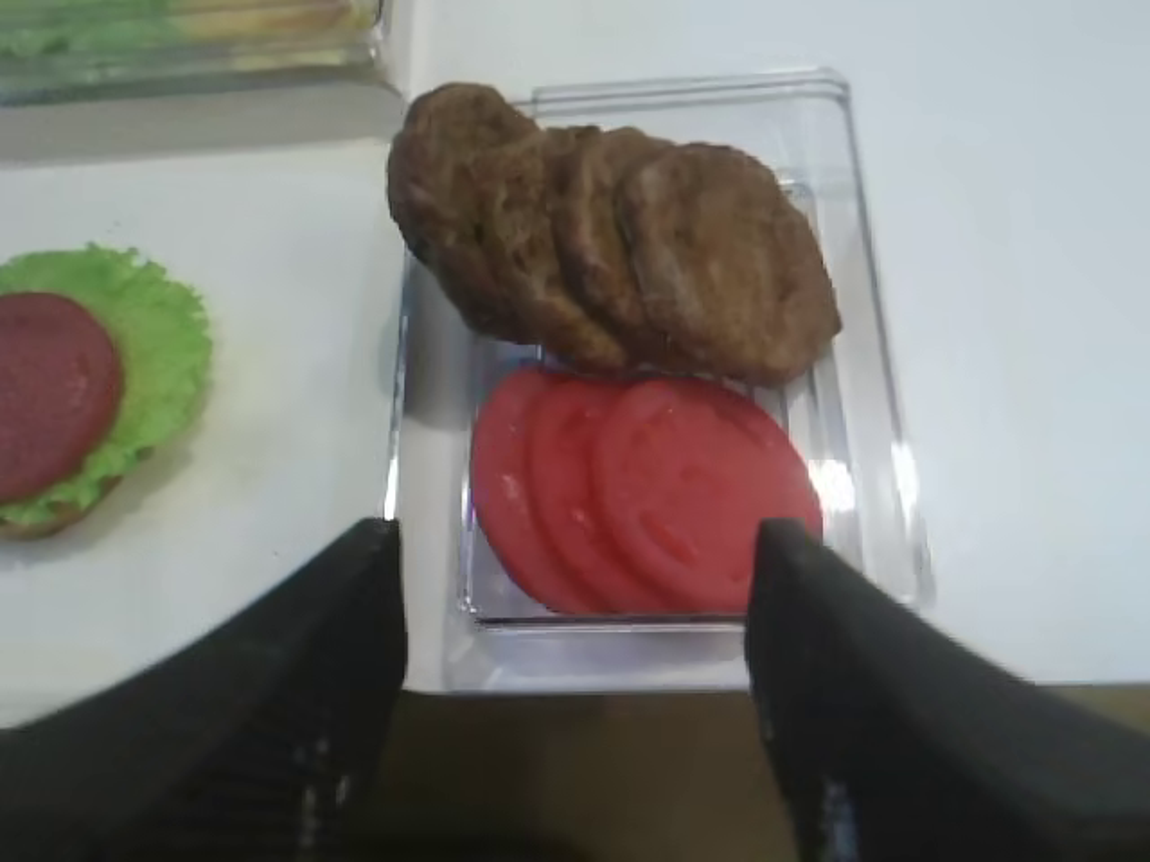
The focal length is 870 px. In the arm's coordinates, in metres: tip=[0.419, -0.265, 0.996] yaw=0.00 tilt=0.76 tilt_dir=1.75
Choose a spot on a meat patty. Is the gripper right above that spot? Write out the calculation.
Meat patty: pixel (728, 261)
Spot straight below the gripper: (665, 674)
Error right in the picture ~ 0.028 m
Error up in the picture ~ 0.128 m
Picture right, in the arm's axes = (cos(yaw), sin(yaw)) = (cos(0.00), sin(0.00)) = (1.000, 0.000)
Picture up, in the arm's axes = (-sin(yaw), cos(yaw)) = (0.000, 1.000)
Move = error right * picture right + error up * picture up = 0.028 * (1.000, 0.000) + 0.128 * (0.000, 1.000) = (0.028, 0.128) m
New position = tip + move = (0.419, -0.265) + (0.028, 0.128) = (0.447, -0.137) m
Distance to move = sqrt(0.028**2 + 0.128**2) = 0.131 m
Lined up (within 0.02 m)? 0.131 >= 0.02, so no
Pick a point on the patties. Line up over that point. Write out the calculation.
Patties: pixel (611, 243)
Spot straight below the gripper: (665, 674)
Error right in the picture ~ -0.009 m
Error up in the picture ~ 0.129 m
Picture right, in the arm's axes = (cos(yaw), sin(yaw)) = (cos(0.00), sin(0.00)) = (1.000, 0.000)
Picture up, in the arm's axes = (-sin(yaw), cos(yaw)) = (0.000, 1.000)
Move = error right * picture right + error up * picture up = -0.009 * (1.000, 0.000) + 0.129 * (0.000, 1.000) = (-0.009, 0.129) m
New position = tip + move = (0.419, -0.265) + (-0.009, 0.129) = (0.410, -0.136) m
Distance to move = sqrt((-0.009)**2 + 0.129**2) = 0.129 m
Lined up to begin with (within 0.02 m)? 0.129 >= 0.02, so no
